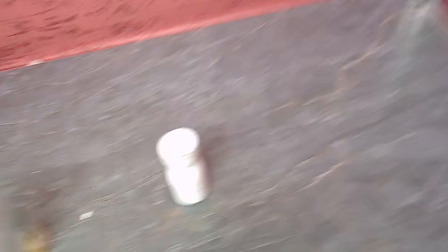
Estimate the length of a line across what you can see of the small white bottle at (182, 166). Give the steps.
Actual size: about 3.7 cm
Edge pixels: (165, 172), (203, 160)
Apparent size = sqrt((203 - 165)^2 + (172 - 160)^2) = 40 px
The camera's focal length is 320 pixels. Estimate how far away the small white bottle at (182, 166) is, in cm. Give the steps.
Depth = focal length * actual size / apparent size = 320 * 3.7 / 40 = 29.6 cm
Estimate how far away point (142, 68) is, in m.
0.46
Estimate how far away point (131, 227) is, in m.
0.32
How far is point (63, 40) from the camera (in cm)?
52.9
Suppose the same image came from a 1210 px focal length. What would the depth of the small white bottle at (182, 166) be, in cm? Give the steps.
Depth = focal length * actual size / apparent size = 1210 * 3.7 / 40 = 111.9 cm
